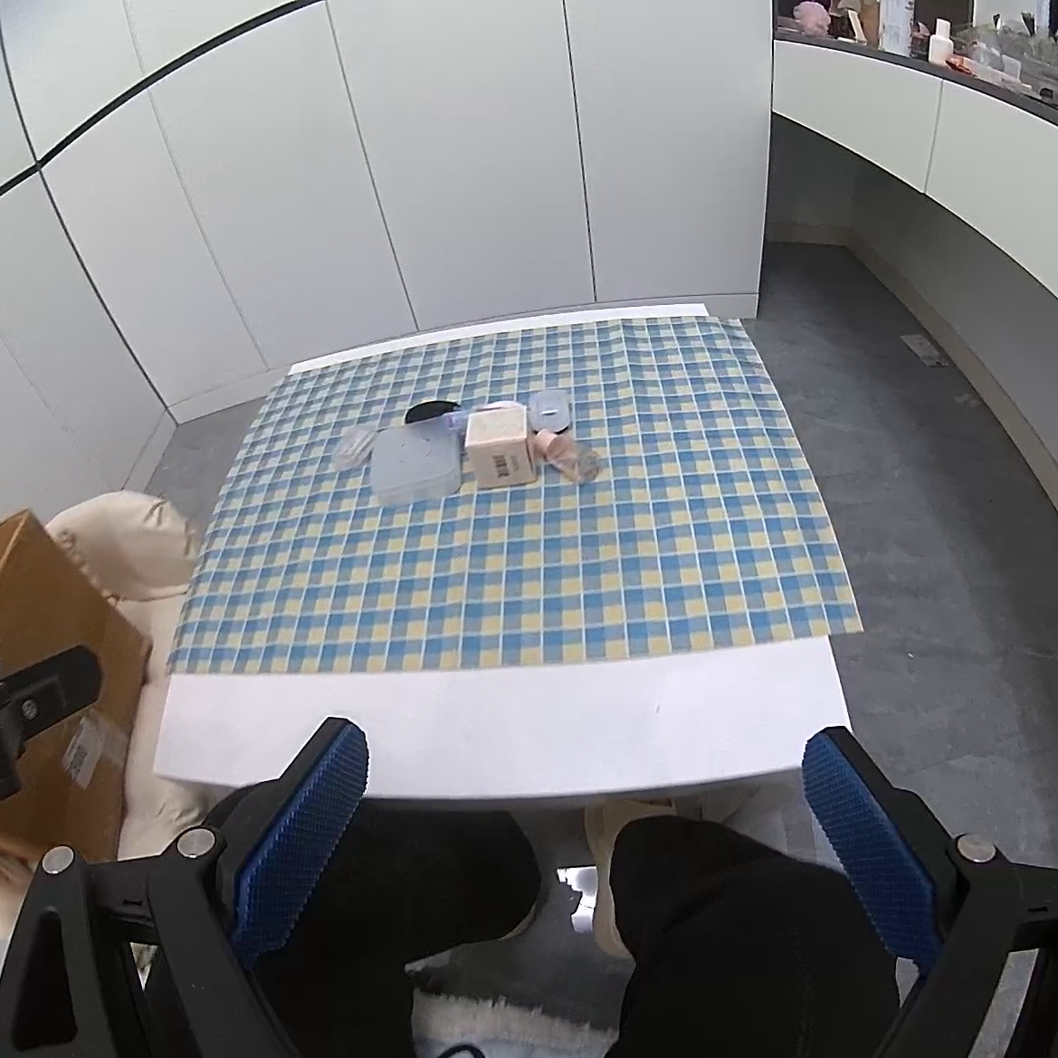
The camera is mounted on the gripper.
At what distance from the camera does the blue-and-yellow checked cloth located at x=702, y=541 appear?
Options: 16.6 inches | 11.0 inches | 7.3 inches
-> 16.6 inches
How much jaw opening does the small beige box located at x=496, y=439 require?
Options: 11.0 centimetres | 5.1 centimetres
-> 5.1 centimetres
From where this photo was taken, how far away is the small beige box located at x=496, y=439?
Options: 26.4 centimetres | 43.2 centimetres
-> 43.2 centimetres
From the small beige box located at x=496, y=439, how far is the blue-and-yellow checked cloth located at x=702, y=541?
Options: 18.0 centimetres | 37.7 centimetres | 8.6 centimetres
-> 18.0 centimetres
